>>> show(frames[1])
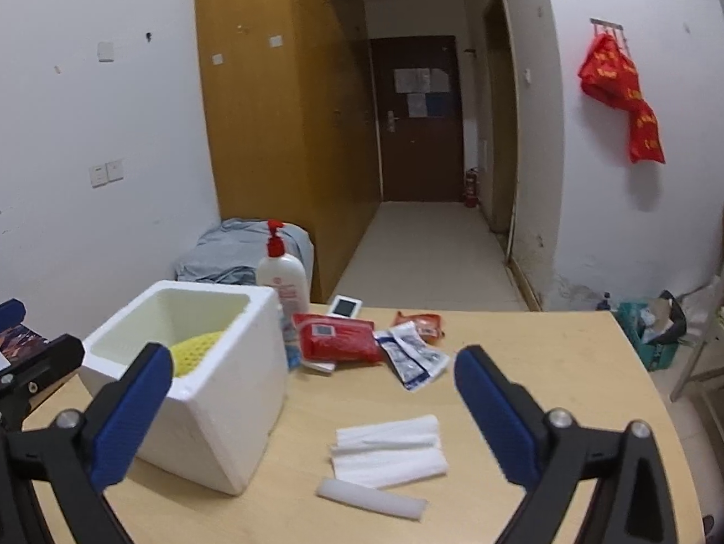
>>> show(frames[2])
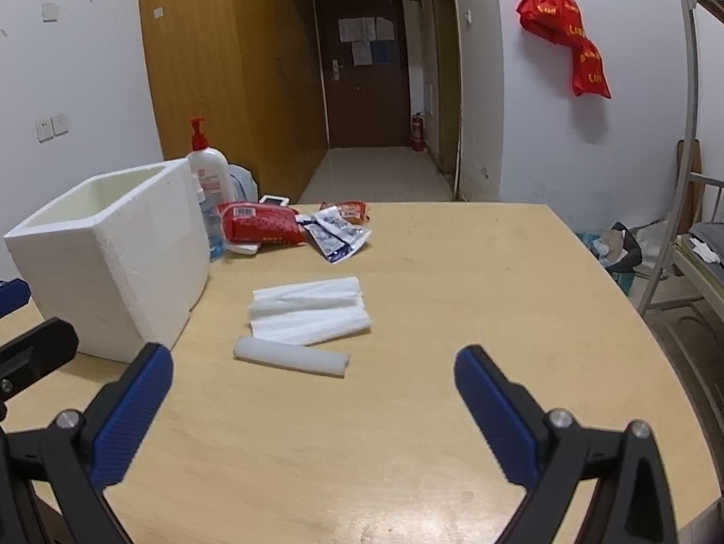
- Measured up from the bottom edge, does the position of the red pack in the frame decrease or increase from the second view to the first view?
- Decrease.
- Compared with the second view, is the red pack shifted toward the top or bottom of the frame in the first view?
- Bottom.
